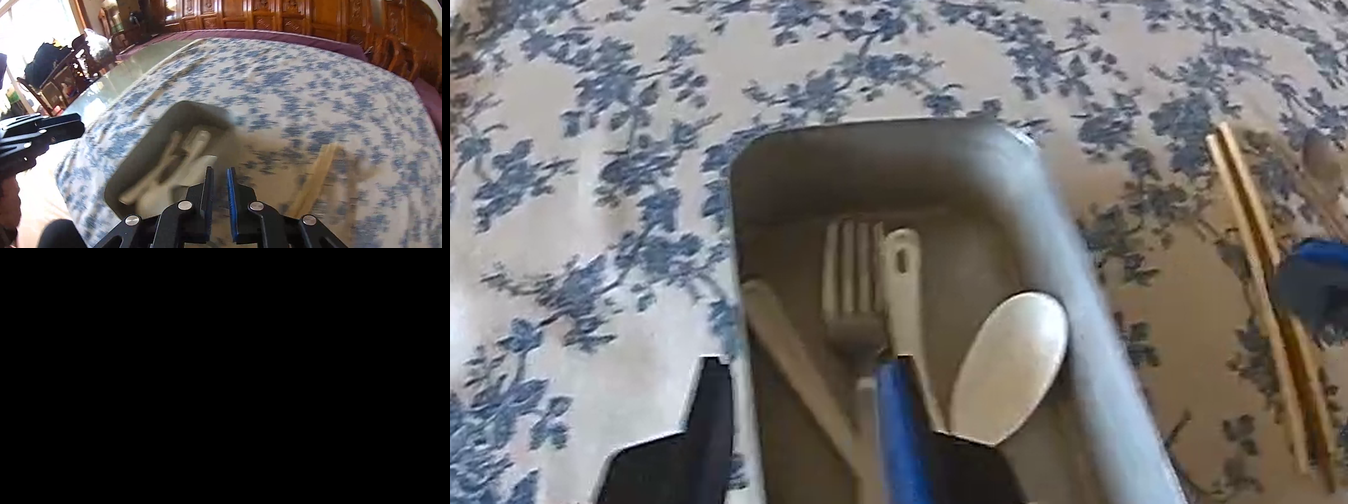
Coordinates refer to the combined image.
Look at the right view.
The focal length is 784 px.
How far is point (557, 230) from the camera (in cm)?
32.8
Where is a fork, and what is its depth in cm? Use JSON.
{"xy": [849, 287], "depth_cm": 31.0}
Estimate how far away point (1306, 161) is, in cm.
37.9
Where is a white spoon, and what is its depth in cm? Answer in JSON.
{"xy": [1014, 349], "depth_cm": 27.6}
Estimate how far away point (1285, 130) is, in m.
0.397
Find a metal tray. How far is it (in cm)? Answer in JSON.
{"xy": [1117, 378], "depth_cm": 23.8}
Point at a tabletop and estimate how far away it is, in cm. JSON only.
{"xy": [507, 136], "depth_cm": 36.7}
